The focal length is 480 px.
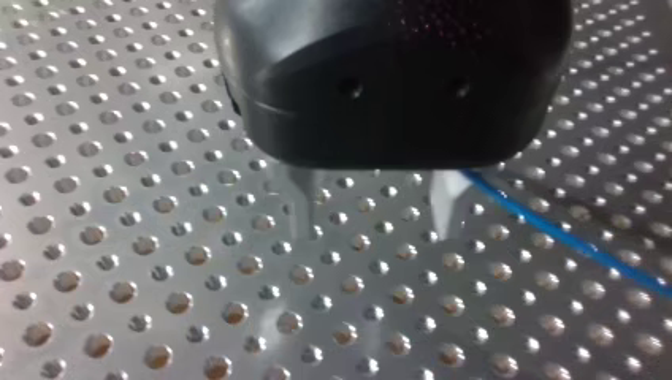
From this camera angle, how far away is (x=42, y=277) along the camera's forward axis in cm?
17.2

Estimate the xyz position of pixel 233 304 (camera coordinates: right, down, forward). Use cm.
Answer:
(-3.9, 3.6, 17.6)

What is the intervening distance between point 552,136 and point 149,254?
0.20 metres

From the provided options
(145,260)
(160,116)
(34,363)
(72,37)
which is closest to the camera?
(34,363)

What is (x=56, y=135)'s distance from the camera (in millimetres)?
209

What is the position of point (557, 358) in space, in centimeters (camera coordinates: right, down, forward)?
(8.1, 5.8, 18.2)

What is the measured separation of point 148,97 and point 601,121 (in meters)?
0.24

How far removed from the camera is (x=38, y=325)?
16.2 centimetres

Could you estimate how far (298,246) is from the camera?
0.636ft

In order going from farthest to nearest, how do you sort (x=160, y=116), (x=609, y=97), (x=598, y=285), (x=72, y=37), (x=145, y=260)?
(x=609, y=97) > (x=72, y=37) > (x=160, y=116) > (x=598, y=285) > (x=145, y=260)

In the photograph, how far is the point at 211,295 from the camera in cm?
17.7

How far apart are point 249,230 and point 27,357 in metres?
0.09

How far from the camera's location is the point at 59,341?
0.16 m

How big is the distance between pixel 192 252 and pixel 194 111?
77 mm

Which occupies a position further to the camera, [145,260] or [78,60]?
[78,60]

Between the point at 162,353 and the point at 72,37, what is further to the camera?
the point at 72,37

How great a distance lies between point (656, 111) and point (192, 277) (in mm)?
269

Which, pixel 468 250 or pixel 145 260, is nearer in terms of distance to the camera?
pixel 145 260

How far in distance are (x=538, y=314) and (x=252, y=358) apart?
0.367 feet

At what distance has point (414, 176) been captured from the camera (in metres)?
0.22

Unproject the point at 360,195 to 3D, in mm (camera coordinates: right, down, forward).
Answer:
(8, -4, 213)

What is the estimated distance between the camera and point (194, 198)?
200 mm

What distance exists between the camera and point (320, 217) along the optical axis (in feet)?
0.67
